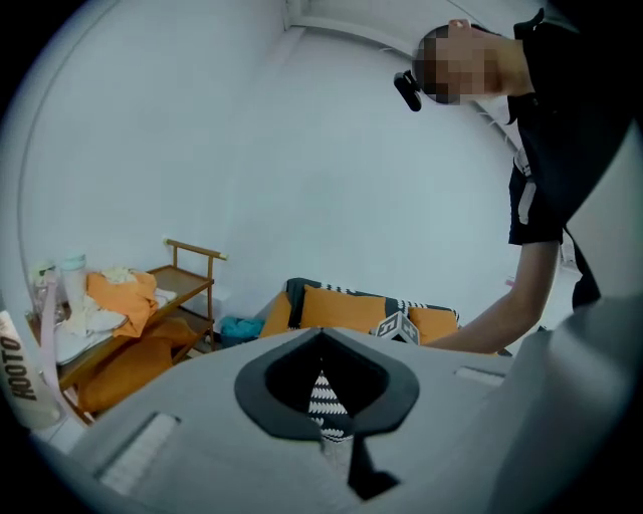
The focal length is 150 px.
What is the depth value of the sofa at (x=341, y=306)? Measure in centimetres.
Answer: 84.1
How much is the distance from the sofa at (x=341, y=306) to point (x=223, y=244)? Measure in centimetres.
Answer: 85.7
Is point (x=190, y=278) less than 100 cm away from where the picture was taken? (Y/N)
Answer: Y
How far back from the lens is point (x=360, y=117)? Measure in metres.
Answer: 0.819
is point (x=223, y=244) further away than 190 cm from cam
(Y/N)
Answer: N
